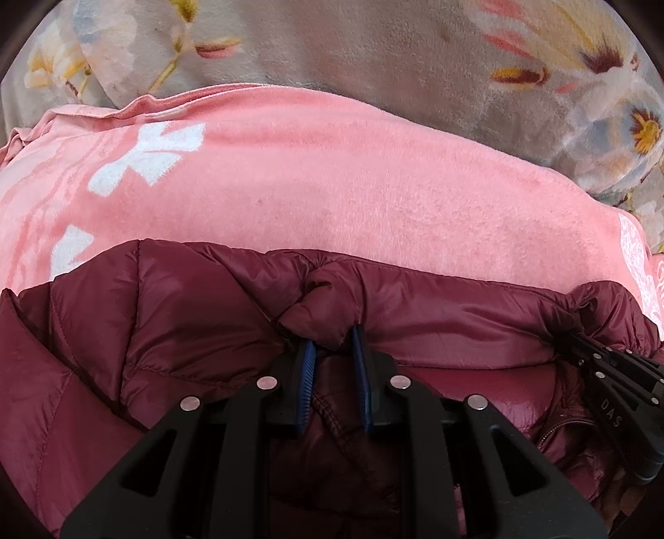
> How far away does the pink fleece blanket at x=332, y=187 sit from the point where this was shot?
0.154 m
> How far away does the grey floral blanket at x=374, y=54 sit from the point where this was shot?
0.150 m
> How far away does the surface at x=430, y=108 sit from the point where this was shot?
0.185 m
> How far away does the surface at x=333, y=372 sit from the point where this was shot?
0.097 m
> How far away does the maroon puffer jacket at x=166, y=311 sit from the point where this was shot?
0.082 m
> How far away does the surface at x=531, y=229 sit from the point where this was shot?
0.142 m
